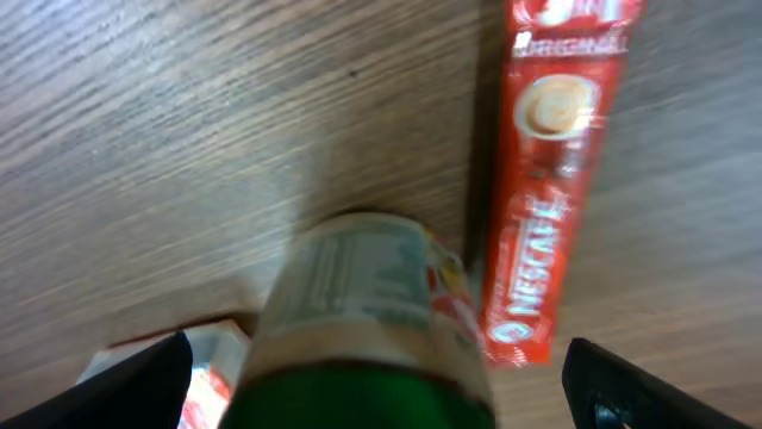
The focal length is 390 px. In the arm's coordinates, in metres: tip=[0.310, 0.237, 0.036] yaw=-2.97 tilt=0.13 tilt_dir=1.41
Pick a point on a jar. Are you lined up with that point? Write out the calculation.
Jar: at (363, 322)
Going straight down, the gripper lands at: (383, 240)
Gap right in the image ≈ -0.003 m
Gap up in the image ≈ 0.015 m, ignoring height (the point only appears below the landing spot because of the viewpoint)
Image right, in the arm's axes = (cos(yaw), sin(yaw)) = (cos(-2.97), sin(-2.97)) = (-0.985, -0.171)
Image up, in the arm's axes = (-sin(yaw), cos(yaw)) = (0.171, -0.985)
Move = gap right × image right + gap up × image up = -0.003 × (-0.985, -0.171) + 0.015 × (0.171, -0.985) = (0.006, -0.014) m
New position = tip + move = (0.310, 0.237) + (0.006, -0.014) = (0.316, 0.223) m
Length of the move = √(0.006² + (-0.014)²) = 0.015 m
Lined up (within 0.02 m)? 0.015 < 0.02, so yes
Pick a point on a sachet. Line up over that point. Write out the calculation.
Sachet: at (554, 179)
Going straight down, the gripper lands at: (383, 240)
Gap right in the image ≈ 0.047 m
Gap up in the image ≈ 0.031 m
Image right, in the arm's axes = (cos(yaw), sin(yaw)) = (cos(-2.97), sin(-2.97)) = (-0.985, -0.171)
Image up, in the arm's axes = (-sin(yaw), cos(yaw)) = (0.171, -0.985)
Move = gap right × image right + gap up × image up = 0.047 × (-0.985, -0.171) + 0.031 × (0.171, -0.985) = (-0.041, -0.039) m
New position = tip + move = (0.310, 0.237) + (-0.041, -0.039) = (0.269, 0.198) m
Length of the move = √((-0.041)² + (-0.039)²) = 0.057 m
Lined up before the move (within 0.02 m)? 0.057 ≥ 0.02, so no
